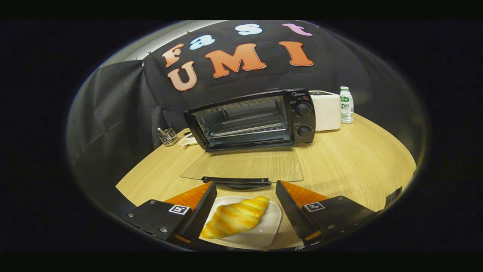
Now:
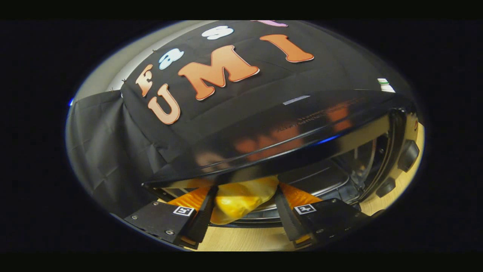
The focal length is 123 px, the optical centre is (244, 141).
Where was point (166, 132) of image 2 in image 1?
[175, 97]
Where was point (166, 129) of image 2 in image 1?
[176, 95]
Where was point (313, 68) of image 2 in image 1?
[307, 72]
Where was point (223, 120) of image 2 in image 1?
[228, 95]
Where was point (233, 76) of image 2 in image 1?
[245, 66]
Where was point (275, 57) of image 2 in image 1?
[282, 59]
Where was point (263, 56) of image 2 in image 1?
[274, 57]
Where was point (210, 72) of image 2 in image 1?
[230, 60]
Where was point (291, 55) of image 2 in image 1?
[295, 60]
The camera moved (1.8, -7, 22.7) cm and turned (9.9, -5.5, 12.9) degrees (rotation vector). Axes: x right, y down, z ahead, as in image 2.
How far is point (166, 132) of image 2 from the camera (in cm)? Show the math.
Same point in image 1: (175, 97)
Lens distortion: too large to triangulate
Depth ≈ 78.0 cm
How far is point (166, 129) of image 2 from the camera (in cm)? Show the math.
Same point in image 1: (176, 95)
Lens distortion: too large to triangulate
Depth ≈ 76.9 cm
